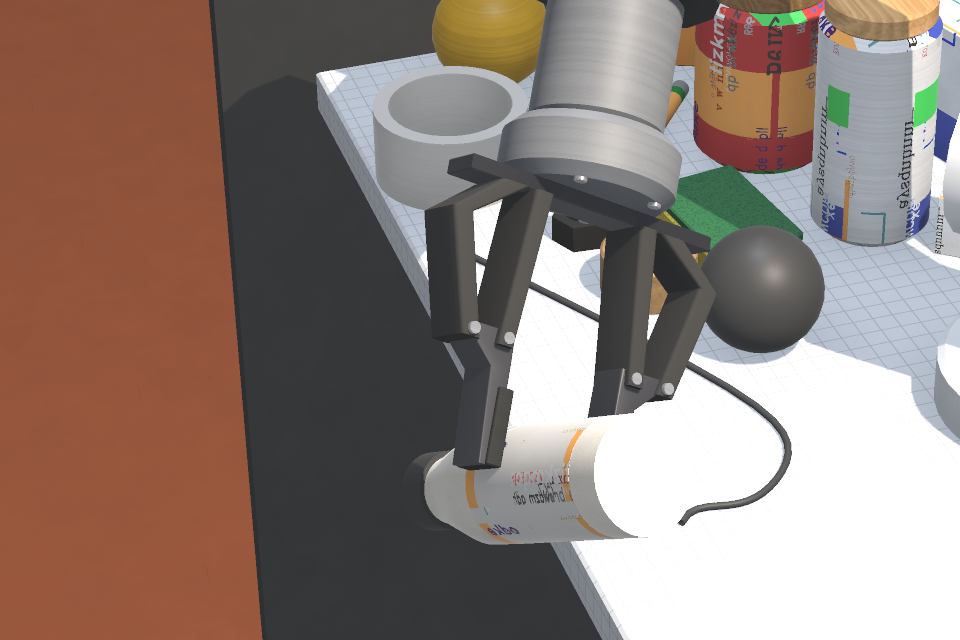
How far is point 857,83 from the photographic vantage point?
1.690 meters

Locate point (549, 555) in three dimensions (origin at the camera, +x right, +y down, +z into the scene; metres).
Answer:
(0.061, 0.207, 2.609)

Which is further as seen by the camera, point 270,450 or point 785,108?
point 270,450

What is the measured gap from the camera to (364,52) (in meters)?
2.277

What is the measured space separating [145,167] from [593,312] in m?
1.809

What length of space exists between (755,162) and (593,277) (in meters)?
0.148

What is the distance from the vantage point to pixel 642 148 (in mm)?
1080

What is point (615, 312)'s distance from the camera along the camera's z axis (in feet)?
3.639

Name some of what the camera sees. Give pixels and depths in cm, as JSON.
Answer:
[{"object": "ball", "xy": [763, 289], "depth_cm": 162.1}]

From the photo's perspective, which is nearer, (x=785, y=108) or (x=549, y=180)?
(x=549, y=180)

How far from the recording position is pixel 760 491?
1.556 metres

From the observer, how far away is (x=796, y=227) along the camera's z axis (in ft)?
5.668

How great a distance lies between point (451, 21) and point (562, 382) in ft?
1.085

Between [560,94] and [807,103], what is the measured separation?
28.65 inches

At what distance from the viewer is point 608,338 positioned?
1.110 metres

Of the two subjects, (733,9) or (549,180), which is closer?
(549,180)

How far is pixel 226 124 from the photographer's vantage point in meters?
2.274

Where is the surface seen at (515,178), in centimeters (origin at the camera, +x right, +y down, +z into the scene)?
(1.3, -5.1, 107.9)
